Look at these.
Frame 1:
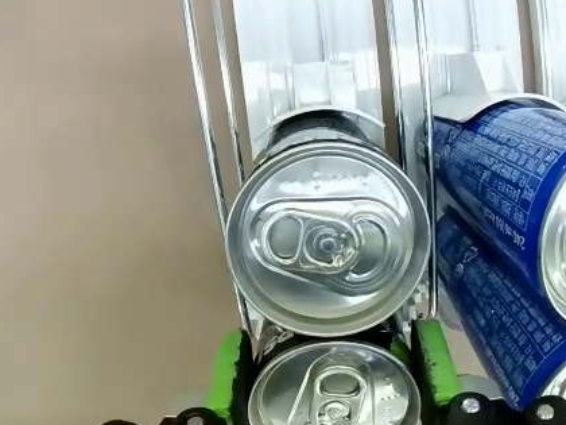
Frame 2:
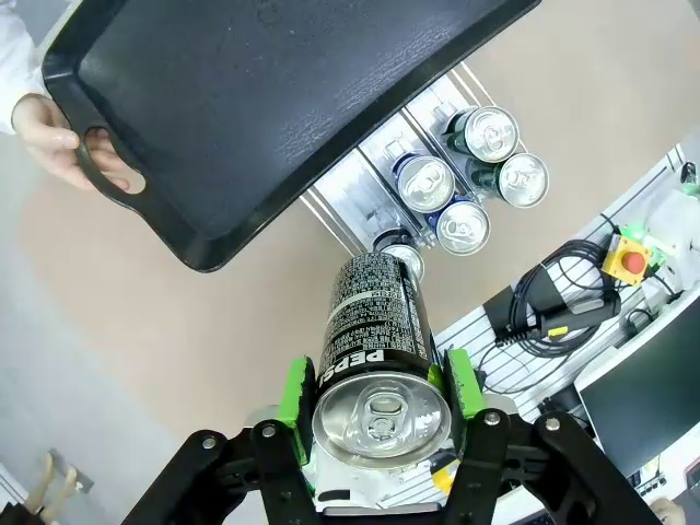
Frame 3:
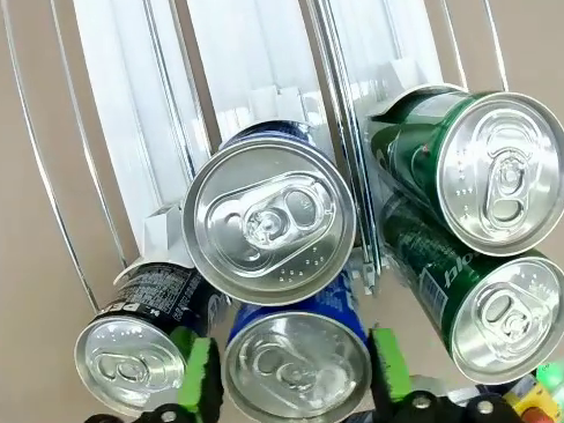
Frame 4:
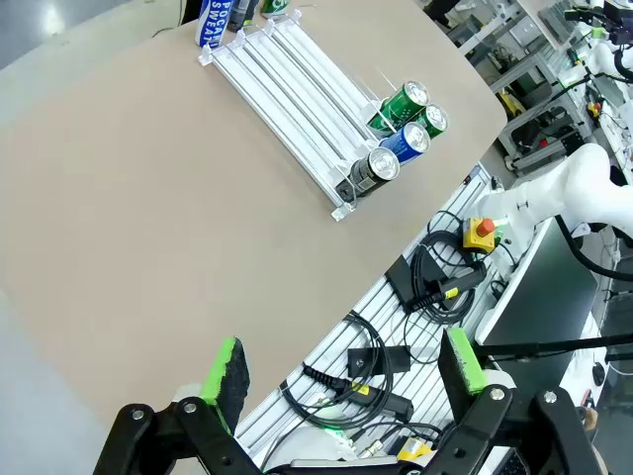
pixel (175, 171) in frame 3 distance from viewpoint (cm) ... 25.6
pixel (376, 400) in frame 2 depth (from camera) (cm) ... 12.6
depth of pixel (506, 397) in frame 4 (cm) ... 8.8
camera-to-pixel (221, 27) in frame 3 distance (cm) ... 23.4
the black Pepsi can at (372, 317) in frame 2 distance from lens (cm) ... 15.5
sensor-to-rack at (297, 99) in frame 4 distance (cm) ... 61.1
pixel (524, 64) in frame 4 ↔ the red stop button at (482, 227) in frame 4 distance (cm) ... 158.4
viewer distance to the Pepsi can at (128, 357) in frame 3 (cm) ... 15.3
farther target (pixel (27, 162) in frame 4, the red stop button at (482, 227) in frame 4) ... red stop button at (482, 227) in frame 4
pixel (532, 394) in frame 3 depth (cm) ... 40.8
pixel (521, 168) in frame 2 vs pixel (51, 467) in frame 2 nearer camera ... pixel (521, 168) in frame 2
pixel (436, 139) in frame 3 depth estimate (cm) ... 12.0
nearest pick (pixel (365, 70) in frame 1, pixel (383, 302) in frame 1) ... pixel (383, 302) in frame 1
